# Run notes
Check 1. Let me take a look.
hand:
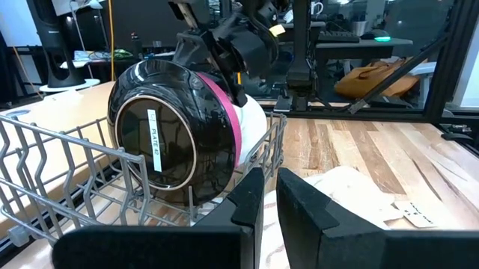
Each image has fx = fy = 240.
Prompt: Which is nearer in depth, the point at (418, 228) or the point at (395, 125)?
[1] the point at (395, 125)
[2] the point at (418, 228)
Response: 2

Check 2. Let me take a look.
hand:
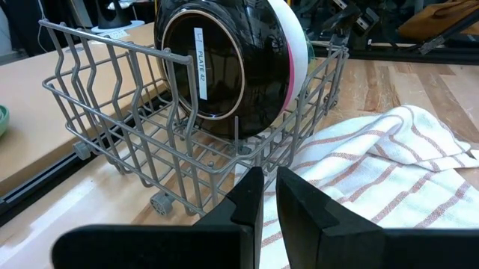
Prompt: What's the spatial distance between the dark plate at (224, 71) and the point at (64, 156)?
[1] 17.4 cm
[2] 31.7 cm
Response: 2

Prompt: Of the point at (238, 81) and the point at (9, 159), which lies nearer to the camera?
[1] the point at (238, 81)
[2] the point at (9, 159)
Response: 1

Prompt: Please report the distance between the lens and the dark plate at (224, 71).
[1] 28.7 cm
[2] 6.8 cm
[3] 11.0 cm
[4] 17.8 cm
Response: 1

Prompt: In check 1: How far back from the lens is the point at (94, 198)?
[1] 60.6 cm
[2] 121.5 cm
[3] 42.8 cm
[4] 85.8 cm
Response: 3

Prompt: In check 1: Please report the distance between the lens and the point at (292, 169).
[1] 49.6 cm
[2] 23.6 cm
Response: 1

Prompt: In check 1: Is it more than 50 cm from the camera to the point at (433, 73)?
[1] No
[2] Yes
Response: 2

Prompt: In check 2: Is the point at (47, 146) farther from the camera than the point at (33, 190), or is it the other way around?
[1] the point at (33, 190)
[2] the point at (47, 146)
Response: 2

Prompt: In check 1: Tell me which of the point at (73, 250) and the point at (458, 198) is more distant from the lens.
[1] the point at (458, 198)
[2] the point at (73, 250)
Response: 1

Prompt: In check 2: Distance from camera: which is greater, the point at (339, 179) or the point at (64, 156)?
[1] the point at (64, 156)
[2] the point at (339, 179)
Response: 1

